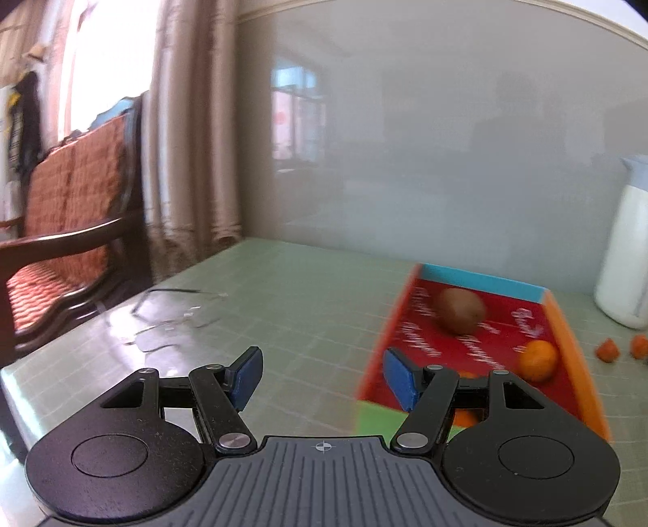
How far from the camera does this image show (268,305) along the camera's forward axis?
358 millimetres

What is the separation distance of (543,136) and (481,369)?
39.9cm

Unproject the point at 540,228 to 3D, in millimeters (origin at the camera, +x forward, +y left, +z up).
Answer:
(414, -368, 89)

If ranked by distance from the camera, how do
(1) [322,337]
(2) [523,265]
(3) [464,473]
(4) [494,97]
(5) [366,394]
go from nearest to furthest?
(3) [464,473] < (5) [366,394] < (1) [322,337] < (4) [494,97] < (2) [523,265]

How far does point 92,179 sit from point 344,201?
2.376ft

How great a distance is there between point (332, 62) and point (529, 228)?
18.23 inches

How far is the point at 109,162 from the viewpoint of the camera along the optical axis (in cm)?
59.9

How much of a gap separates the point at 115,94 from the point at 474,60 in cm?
128.1

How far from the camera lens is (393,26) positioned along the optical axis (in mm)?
388

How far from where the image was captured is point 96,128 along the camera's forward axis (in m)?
0.697

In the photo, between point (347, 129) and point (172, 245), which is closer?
point (347, 129)

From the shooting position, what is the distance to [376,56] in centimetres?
42.7

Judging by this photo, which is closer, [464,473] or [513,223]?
[464,473]

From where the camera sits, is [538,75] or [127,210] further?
[127,210]

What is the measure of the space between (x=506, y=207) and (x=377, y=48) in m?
0.359

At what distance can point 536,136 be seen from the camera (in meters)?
0.365

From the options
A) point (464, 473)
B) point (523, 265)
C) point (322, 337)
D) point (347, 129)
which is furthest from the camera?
point (347, 129)

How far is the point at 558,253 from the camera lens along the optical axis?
410 millimetres

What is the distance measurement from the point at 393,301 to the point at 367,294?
3.6 cm

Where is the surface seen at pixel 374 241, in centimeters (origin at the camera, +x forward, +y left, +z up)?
(55.6, -9.3, 7.3)

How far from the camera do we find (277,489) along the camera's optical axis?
0.046 metres

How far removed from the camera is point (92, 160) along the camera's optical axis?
65.2 cm

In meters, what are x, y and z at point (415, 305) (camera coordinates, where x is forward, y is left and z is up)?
(0.353, -0.110, -0.029)
